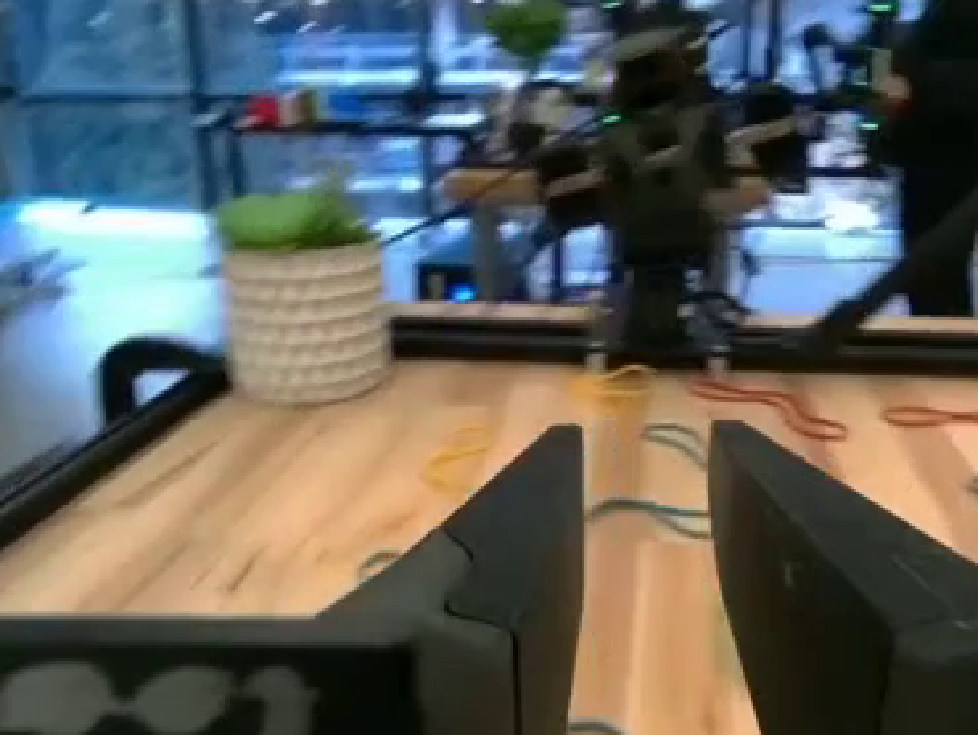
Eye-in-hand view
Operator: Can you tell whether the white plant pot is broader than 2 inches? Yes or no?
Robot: yes
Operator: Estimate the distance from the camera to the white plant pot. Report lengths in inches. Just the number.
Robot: 26.4
